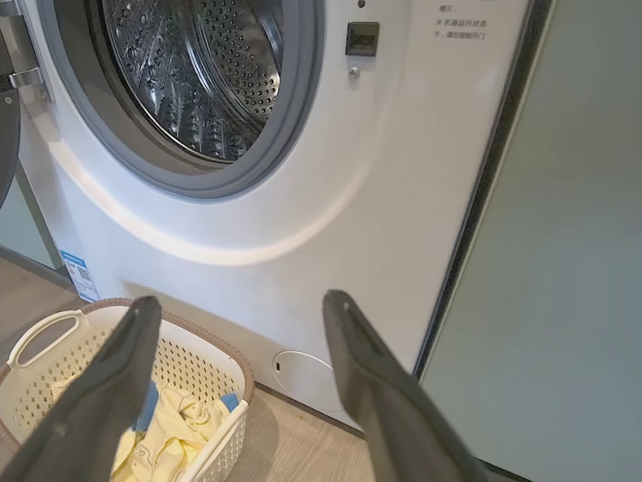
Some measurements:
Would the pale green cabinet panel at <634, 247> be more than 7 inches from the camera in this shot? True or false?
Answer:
true
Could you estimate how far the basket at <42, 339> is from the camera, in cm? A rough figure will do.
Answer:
47
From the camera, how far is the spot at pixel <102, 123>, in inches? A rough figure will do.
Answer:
18
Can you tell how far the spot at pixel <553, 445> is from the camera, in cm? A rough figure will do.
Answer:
41
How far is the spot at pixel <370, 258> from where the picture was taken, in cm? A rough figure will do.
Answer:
38
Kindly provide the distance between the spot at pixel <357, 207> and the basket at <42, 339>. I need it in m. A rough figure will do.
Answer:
0.45
